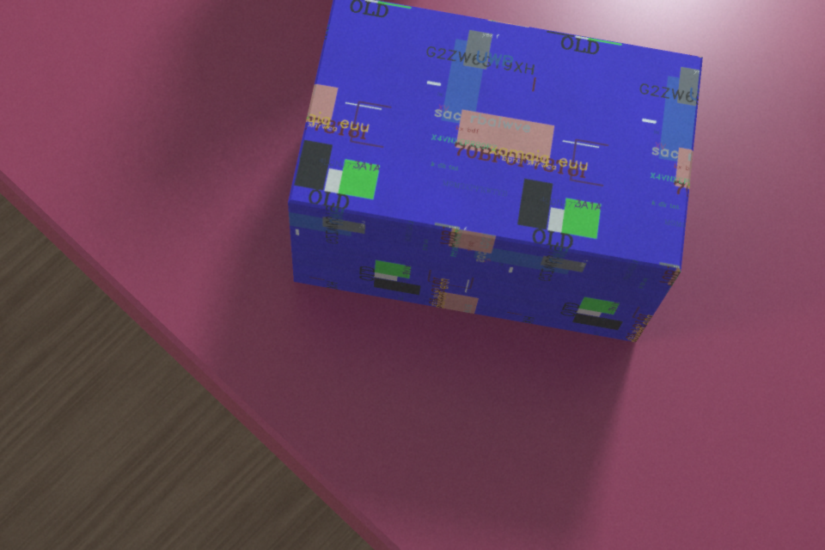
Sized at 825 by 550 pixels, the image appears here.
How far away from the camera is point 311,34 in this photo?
0.518m

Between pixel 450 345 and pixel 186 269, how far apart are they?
96 mm

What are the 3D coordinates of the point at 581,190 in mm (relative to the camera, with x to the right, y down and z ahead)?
(52, -26, 424)

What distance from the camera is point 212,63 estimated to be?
511mm

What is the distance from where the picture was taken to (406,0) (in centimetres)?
52.6

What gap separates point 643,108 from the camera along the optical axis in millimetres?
436

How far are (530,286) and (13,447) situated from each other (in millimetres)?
1005

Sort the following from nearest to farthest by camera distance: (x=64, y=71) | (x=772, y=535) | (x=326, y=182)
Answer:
(x=326, y=182), (x=772, y=535), (x=64, y=71)

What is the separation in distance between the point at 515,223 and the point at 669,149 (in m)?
0.056

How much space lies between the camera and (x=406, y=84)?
43.4cm

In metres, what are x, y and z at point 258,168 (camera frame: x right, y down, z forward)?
(-0.056, -0.039, 0.496)

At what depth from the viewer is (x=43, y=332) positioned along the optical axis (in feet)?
4.549

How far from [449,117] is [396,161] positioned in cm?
2.3

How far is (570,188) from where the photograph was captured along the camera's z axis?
1.391 ft

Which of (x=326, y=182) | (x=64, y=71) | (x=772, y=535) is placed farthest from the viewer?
(x=64, y=71)

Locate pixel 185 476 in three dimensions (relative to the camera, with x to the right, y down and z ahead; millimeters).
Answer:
(-222, 197, 1340)

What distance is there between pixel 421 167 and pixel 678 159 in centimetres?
8.1

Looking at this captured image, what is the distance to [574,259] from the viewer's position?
422 millimetres

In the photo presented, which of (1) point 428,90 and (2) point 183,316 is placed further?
(2) point 183,316

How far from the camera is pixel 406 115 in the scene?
0.430 meters

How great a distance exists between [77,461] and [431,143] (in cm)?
99.7

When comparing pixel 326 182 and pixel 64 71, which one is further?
pixel 64 71

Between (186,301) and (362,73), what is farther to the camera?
(186,301)
